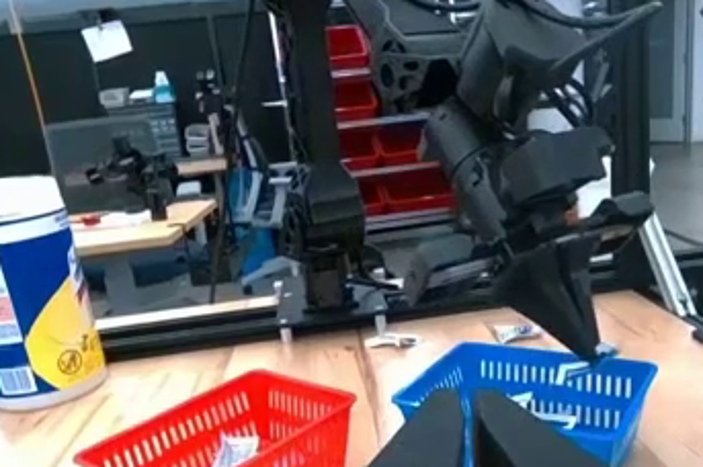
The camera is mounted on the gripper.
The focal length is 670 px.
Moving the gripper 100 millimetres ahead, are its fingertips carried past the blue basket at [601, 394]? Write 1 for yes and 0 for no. 0
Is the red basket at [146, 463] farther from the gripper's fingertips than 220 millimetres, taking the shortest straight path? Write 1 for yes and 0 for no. 1
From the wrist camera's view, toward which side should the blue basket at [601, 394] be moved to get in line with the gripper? left
